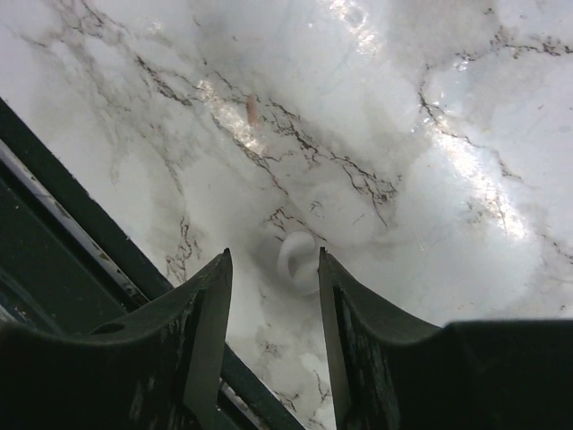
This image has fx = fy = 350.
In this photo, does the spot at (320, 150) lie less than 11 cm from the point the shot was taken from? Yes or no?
no
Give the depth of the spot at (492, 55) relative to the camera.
13.0 cm
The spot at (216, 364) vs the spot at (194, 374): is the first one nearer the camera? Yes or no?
no
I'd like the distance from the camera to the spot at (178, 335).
8.0 cm
